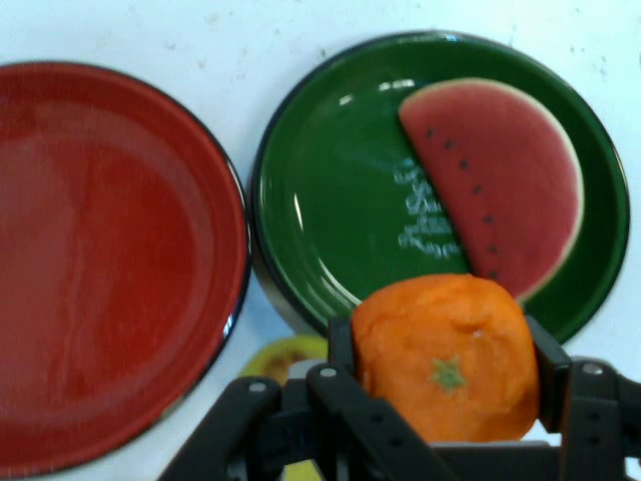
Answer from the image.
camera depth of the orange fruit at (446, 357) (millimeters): 153
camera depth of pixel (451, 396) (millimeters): 148
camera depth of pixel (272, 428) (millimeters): 127
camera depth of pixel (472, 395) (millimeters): 148
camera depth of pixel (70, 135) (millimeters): 380
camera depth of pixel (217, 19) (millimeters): 422
